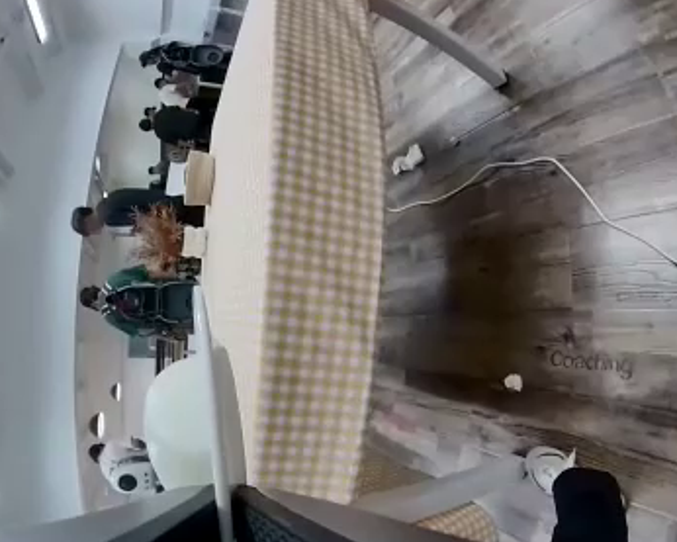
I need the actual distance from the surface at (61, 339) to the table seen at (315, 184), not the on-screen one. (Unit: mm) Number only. 4393
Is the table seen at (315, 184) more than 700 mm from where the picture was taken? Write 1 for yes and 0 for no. 0
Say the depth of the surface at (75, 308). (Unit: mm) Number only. 2924
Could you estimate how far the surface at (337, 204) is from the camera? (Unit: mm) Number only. 412
